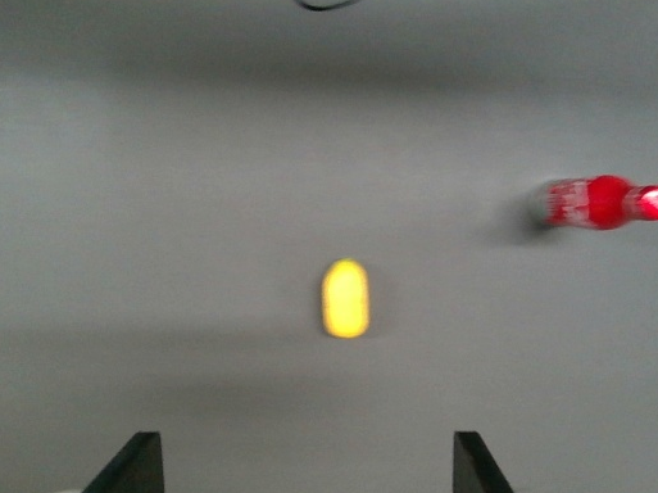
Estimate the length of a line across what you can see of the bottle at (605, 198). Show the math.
Physical size ≈ 4.8 cm
Edges: (605, 175), (605, 229)
Size in pixels = 229 − 175 = 54 px
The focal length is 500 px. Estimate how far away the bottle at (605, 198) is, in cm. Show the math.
Distance from the camera = focal length × physical size / size in pixels = 500 × 4.8 / 54 = 44.4 cm
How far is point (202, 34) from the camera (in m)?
0.528
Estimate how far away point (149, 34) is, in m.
0.527
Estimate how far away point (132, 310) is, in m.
0.564
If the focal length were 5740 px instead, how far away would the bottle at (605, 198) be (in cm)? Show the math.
Distance from the camera = focal length × physical size / size in pixels = 5740 × 4.8 / 54 = 510.2 cm
